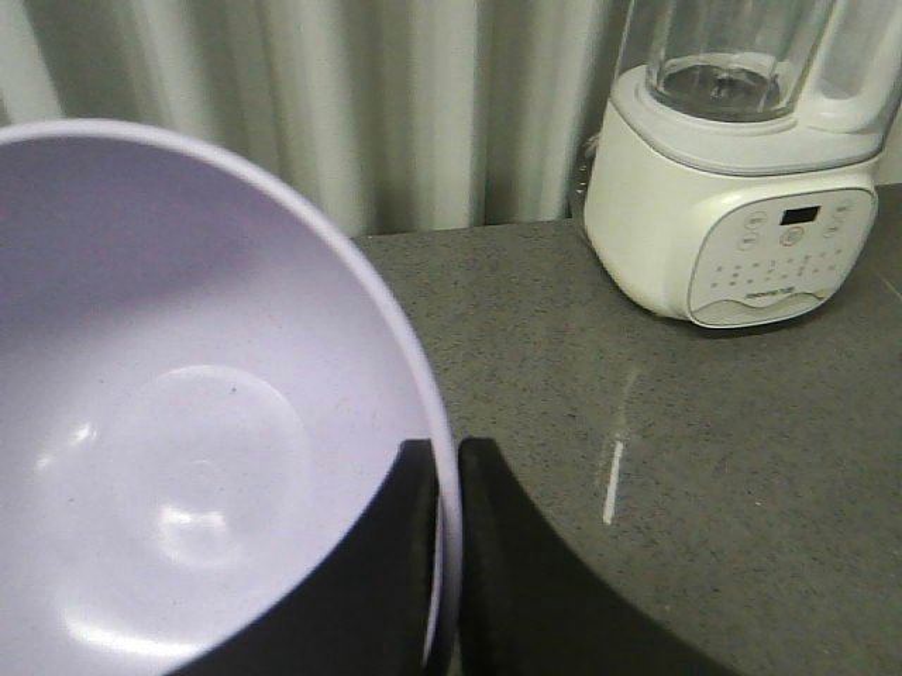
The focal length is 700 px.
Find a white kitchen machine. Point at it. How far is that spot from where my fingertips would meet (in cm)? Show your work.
Where the fingertips would meet: pixel (451, 490), depth ~ 12.0 cm
White kitchen machine: pixel (730, 200), depth ~ 52.0 cm
Ahead = object depth - fingertip depth = 52.0 - 12.0 = 40.0 cm
Right of the fingertips ~ 20.7 cm
Down from the fingertips ~ -11.6 cm
Total distance = sqrt(ahead**2 + right**2 + down**2) = sqrt(40.0**2 + 20.7**2 + (-11.6)**2) = 46.5 cm
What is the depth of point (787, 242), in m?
0.553
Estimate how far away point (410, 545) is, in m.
0.082
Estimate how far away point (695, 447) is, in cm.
53.6
